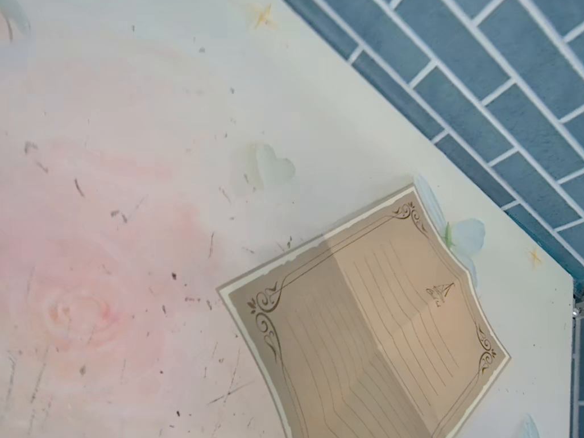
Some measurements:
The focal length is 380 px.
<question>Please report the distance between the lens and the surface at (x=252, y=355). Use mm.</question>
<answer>244</answer>
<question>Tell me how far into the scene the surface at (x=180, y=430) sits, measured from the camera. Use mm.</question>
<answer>210</answer>
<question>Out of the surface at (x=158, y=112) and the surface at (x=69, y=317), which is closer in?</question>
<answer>surface at (x=69, y=317)</answer>
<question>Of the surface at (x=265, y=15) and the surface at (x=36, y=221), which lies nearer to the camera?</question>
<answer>surface at (x=36, y=221)</answer>
